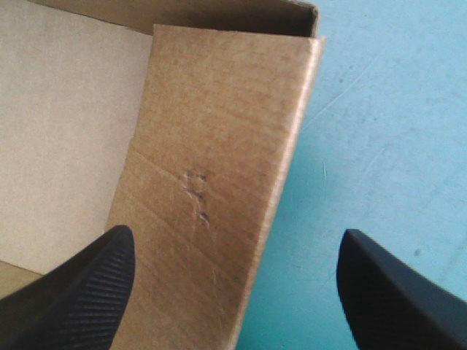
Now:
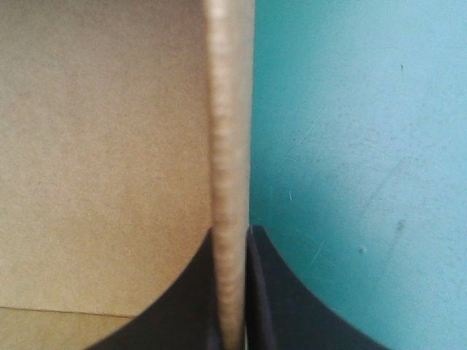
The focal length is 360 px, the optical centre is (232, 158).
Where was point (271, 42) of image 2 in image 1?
out of view
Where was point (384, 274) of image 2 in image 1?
[445, 288]
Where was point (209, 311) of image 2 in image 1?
on the gripper
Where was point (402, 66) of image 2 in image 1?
out of view
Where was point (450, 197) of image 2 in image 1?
out of view
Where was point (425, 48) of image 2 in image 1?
out of view
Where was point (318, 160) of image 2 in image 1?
[374, 119]
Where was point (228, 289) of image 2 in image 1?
moved
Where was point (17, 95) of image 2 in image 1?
out of view
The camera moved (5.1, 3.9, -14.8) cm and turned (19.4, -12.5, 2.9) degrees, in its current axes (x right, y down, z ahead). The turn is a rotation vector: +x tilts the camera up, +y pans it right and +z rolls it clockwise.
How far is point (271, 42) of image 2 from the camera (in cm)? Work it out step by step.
Match in image 1: out of view, so can't triangulate
Estimated depth ≈ 39.3 cm
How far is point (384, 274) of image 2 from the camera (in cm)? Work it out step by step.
Match in image 1: (445, 288)
Lens distortion: small
With the camera's turn undone = (445, 288) rotated by (-19.4, 12.5, -2.9) degrees = (658, 483)
Shift in x = 658 − 384 = 274 px
Pixels from centre = 658 − 232 = 426 px
Depth = (focal length × move right − pixels from centre × move ahead) / shift = (360 × 5.1 − 426 × (-14.8)) / 274 = (1836 − (-6304.8)) / 274 = 8140.8 / 274 = 29.7 cm
